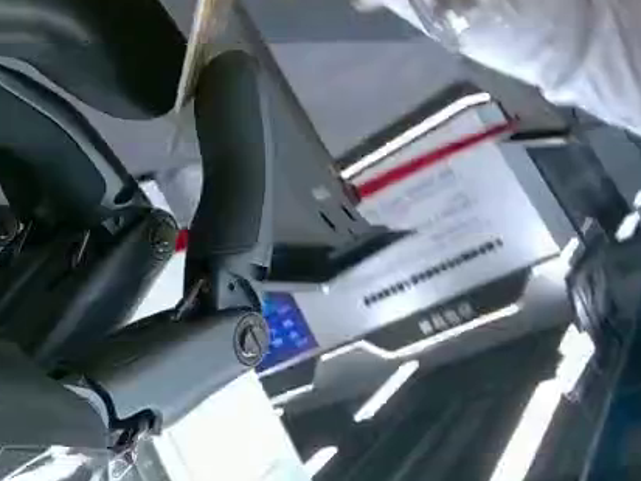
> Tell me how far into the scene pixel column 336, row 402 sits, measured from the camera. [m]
5.238 m
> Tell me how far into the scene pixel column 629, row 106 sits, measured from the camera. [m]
0.600 m
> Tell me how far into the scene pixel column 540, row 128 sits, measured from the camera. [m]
3.181 m
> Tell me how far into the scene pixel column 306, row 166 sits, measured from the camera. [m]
1.475 m
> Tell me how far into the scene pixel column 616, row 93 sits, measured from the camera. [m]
0.590 m
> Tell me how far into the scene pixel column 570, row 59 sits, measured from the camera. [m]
0.568 m
